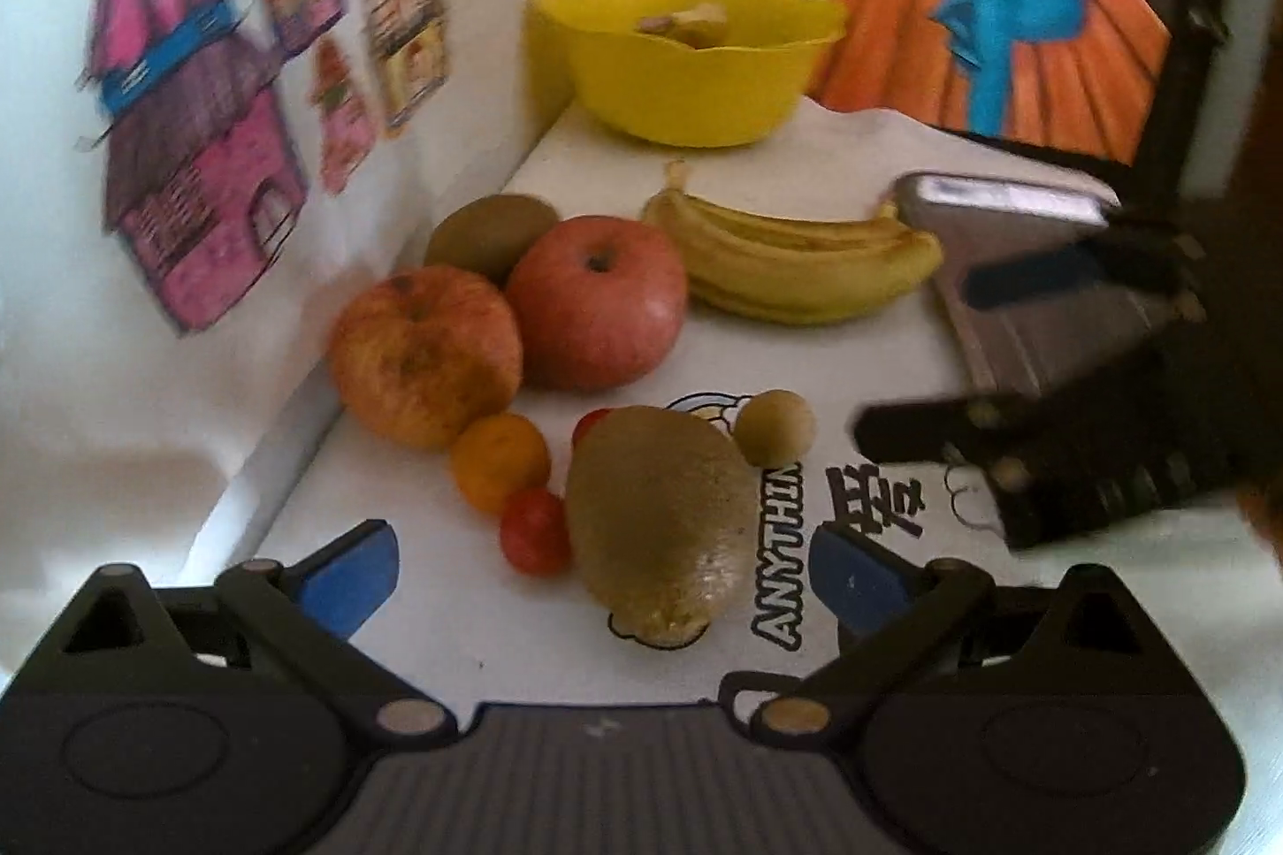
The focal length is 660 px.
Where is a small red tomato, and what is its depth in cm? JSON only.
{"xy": [533, 518], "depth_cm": 19.1}
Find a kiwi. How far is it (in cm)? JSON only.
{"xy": [660, 490], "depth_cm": 17.0}
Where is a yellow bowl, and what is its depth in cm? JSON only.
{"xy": [666, 91], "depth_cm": 38.9}
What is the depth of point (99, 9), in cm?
10.4
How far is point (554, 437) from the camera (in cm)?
24.3
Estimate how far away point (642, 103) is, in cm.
40.5
